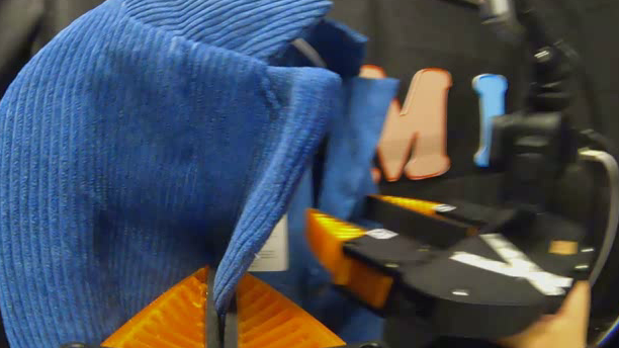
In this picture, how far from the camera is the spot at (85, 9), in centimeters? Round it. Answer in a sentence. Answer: The depth of the spot at (85, 9) is 49 centimeters.
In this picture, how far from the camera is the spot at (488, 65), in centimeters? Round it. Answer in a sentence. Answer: The depth of the spot at (488, 65) is 79 centimeters.
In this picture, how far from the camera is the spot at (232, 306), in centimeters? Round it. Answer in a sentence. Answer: The depth of the spot at (232, 306) is 11 centimeters.
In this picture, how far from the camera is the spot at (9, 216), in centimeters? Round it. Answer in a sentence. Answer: The depth of the spot at (9, 216) is 8 centimeters.
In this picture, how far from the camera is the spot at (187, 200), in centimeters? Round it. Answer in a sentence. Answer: The depth of the spot at (187, 200) is 13 centimeters.
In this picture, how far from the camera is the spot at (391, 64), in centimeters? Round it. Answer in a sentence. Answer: The depth of the spot at (391, 64) is 70 centimeters.
